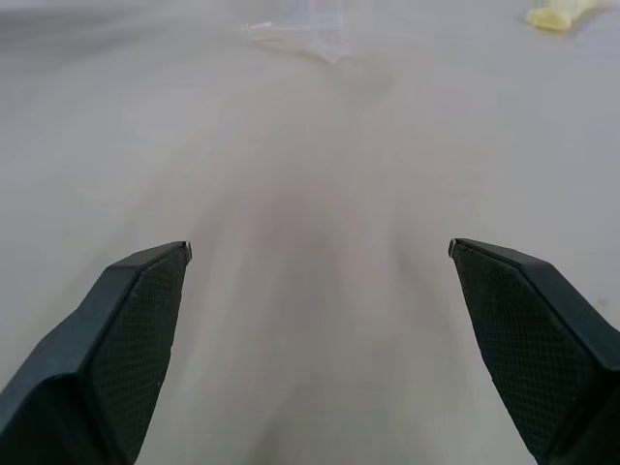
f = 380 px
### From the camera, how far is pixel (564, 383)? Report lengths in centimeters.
6.1 centimeters

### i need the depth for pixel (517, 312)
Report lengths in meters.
0.073 meters

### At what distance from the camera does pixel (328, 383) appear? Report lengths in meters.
0.119 meters

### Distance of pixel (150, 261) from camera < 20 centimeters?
yes

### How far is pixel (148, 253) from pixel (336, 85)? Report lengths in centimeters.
23.1 centimeters

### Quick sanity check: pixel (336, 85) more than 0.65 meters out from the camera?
no

